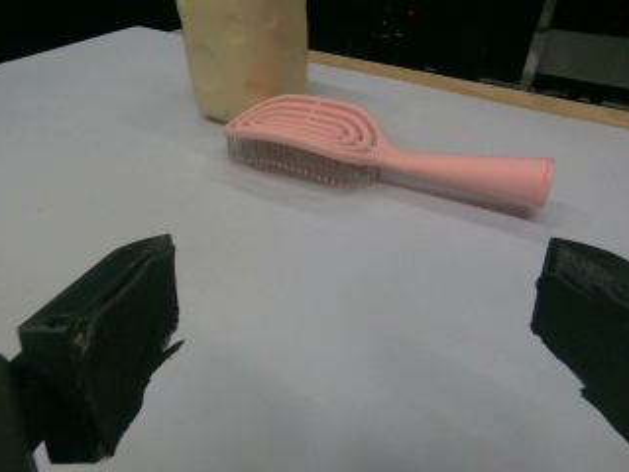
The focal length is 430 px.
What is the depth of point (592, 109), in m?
0.44
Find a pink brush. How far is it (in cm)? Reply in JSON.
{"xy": [307, 136], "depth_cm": 28.3}
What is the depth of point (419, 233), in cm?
25.6
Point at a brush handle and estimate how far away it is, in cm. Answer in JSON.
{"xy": [510, 179], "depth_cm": 24.7}
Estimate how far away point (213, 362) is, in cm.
19.0
